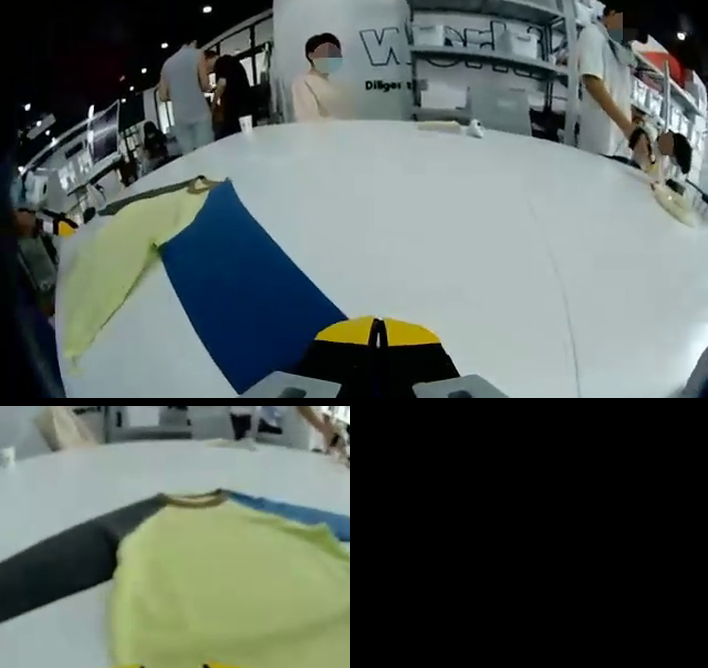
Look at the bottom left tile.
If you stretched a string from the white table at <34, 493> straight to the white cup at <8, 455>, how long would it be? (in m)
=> Close to 0.460 metres.
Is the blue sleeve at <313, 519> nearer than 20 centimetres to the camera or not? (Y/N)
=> N
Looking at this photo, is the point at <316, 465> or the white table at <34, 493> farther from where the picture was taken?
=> The point at <316, 465> is the farther one.
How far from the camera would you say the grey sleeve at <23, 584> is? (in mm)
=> About 237 millimetres from the camera.
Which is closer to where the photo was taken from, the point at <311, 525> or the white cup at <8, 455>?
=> Should be the point at <311, 525>.
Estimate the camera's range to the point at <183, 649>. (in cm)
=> The point at <183, 649> sits about 18.1 centimetres away.
